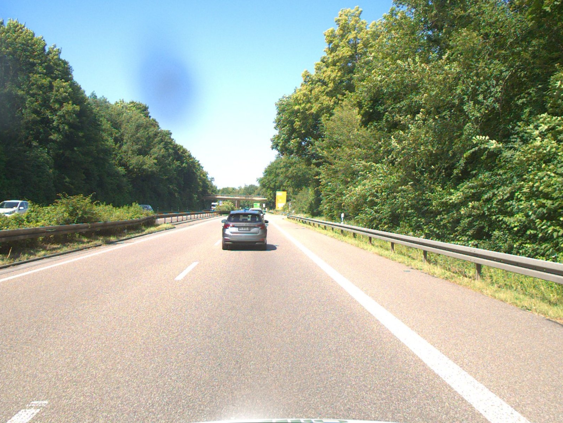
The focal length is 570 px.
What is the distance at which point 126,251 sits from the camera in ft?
66.0

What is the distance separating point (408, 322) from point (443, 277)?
5460 millimetres

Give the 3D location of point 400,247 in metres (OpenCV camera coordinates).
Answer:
(4.33, 1.24, 20.83)

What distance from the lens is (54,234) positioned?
19271 mm

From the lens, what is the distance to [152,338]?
6639mm

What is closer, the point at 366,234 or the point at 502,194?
the point at 502,194

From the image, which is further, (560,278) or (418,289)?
(418,289)

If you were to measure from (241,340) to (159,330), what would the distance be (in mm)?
1135

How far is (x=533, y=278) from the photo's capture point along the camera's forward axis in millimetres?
11453

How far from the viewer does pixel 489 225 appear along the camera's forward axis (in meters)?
15.8

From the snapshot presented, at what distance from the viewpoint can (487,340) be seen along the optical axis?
683 cm

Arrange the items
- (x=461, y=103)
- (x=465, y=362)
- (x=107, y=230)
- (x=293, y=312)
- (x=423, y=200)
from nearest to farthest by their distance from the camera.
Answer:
1. (x=465, y=362)
2. (x=293, y=312)
3. (x=461, y=103)
4. (x=423, y=200)
5. (x=107, y=230)

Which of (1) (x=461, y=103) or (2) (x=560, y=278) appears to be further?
(1) (x=461, y=103)

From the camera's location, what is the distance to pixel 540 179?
503 inches

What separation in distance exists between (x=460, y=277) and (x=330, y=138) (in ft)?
102

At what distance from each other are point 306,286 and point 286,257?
6894 mm

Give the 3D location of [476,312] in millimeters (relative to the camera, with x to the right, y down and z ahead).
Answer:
(2963, 1459, 8667)

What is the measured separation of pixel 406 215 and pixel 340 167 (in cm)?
1200

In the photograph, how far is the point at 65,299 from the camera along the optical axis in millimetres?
9496

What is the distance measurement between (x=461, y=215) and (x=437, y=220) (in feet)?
12.2

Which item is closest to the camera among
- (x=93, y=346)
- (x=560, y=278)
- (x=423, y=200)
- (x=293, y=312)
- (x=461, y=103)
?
(x=93, y=346)

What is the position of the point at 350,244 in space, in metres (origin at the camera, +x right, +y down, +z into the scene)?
(3.00, 1.37, 24.67)

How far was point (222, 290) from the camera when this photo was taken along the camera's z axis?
10.7 metres
